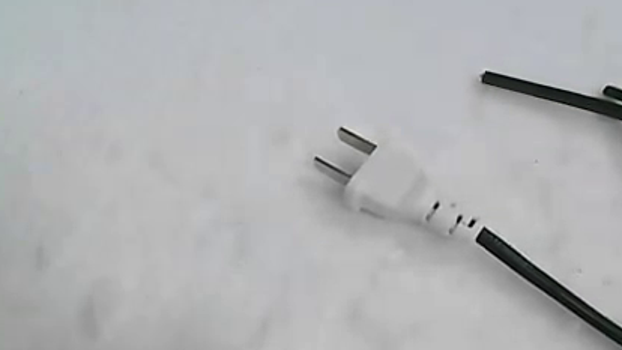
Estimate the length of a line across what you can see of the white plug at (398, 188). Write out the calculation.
True size ~ 1.7 cm
Endpoints: (387, 218), (411, 158)
Apparent size = sqrt((411 - 387)**2 + (218 - 158)**2) = 65 px
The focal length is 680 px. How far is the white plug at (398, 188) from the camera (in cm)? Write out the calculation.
Depth = focal length * true size / apparent size = 680 * 1.7 / 65 = 17.8 cm
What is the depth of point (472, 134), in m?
0.189
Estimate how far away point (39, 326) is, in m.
0.182
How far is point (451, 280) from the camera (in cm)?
17.6
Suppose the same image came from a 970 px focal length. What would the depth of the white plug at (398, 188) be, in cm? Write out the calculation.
Depth = focal length * true size / apparent size = 970 * 1.7 / 65 = 25.4 cm
